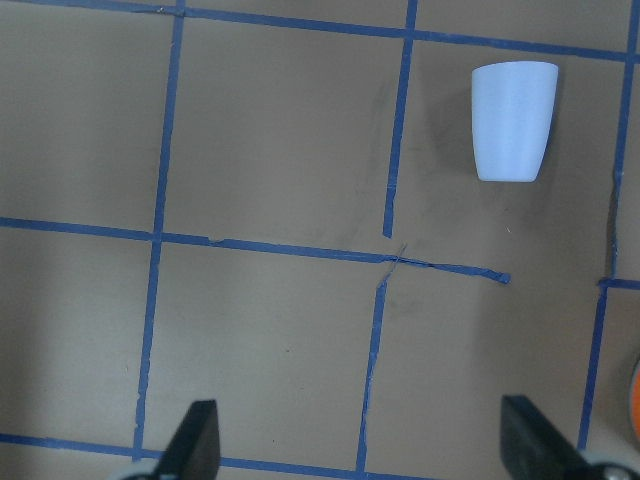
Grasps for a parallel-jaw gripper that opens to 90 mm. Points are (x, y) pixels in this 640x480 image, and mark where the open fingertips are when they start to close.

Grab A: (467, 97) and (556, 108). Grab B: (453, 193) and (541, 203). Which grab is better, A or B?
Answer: A

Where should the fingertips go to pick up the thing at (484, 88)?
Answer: [[463, 126], [555, 128]]

